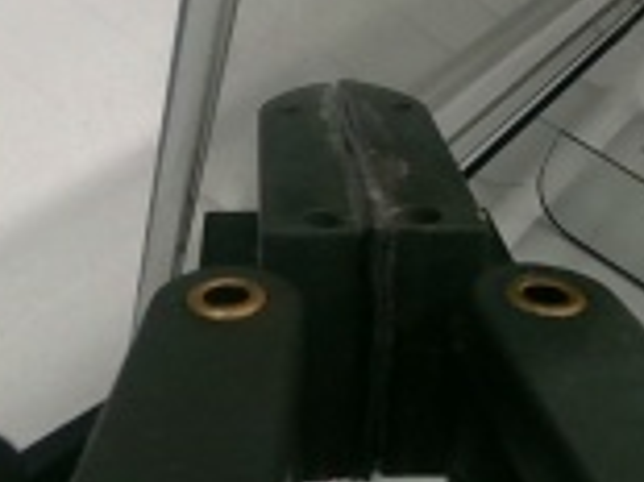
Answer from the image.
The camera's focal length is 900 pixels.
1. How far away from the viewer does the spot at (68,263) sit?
approximately 17.9 centimeters
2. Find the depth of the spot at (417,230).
approximately 8.7 centimeters
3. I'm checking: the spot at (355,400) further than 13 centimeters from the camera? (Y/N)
N
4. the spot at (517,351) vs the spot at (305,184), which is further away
the spot at (305,184)
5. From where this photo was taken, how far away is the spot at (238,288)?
approximately 8.1 centimeters
